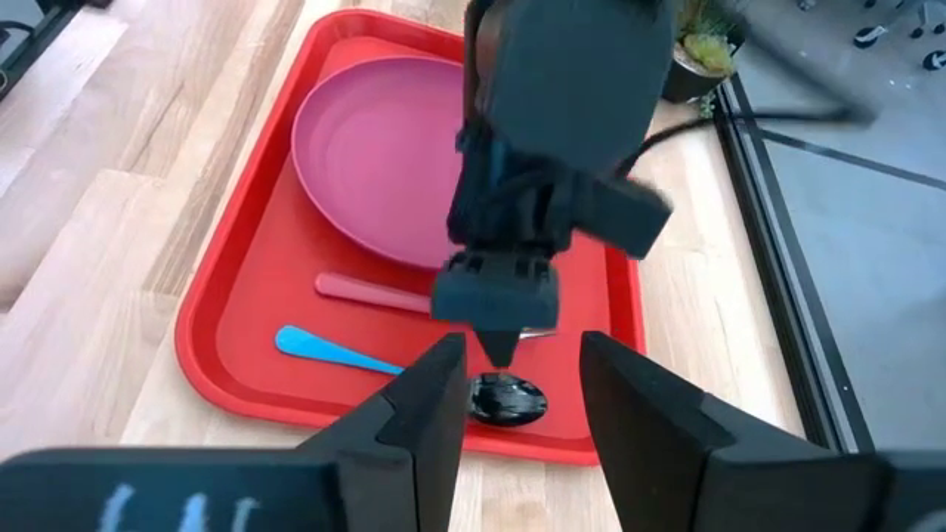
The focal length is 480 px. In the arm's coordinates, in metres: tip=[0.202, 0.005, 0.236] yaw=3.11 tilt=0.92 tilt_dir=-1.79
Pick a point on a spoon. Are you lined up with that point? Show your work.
Spoon: at (507, 399)
Spot straight below the gripper: (401, 481)
Error right in the image ≈ 0.069 m
Error up in the image ≈ 0.054 m
Image right, in the arm's axes = (cos(yaw), sin(yaw)) = (cos(3.11), sin(3.11)) = (-1.000, 0.032)
Image up, in the arm's axes = (-sin(yaw), cos(yaw)) = (-0.032, -1.000)
Move = error right * image right + error up * image up = 0.069 * (-1.000, 0.032) + 0.054 * (-0.032, -1.000) = (-0.071, -0.052) m
New position = tip + move = (0.202, 0.005) + (-0.071, -0.052) = (0.131, -0.047) m
Length of the move = sqrt((-0.071)^2 + (-0.052)^2) = 0.088 m
Lined up (within 0.02 m)? 0.088 >= 0.02, so no
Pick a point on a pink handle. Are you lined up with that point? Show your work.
Pink handle: at (336, 285)
Spot straight below the gripper: (401, 481)
Error right in the image ≈ -0.064 m
Error up in the image ≈ 0.137 m
Image right, in the arm's axes = (cos(yaw), sin(yaw)) = (cos(3.11), sin(3.11)) = (-1.000, 0.032)
Image up, in the arm's axes = (-sin(yaw), cos(yaw)) = (-0.032, -1.000)
Move = error right * image right + error up * image up = -0.064 * (-1.000, 0.032) + 0.137 * (-0.032, -1.000) = (0.060, -0.139) m
New position = tip + move = (0.202, 0.005) + (0.060, -0.139) = (0.262, -0.134) m
Length of the move = sqrt(0.060^2 + (-0.139)^2) = 0.151 m
Lined up (within 0.02 m)? 0.151 >= 0.02, so no
